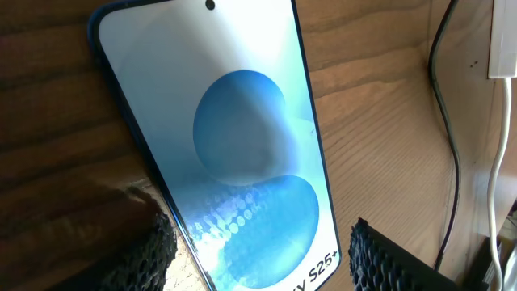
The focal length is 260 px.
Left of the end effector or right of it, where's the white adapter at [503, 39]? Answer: Right, as far as I can tell.
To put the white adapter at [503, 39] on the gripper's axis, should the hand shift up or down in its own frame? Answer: It's up.
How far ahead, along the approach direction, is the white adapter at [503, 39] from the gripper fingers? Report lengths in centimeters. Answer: Estimated 24.3 centimeters.
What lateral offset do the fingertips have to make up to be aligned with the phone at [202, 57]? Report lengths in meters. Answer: 0.019 meters left or so.
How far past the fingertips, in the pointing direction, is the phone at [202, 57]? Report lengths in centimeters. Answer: 2.3 centimeters in the pointing direction.
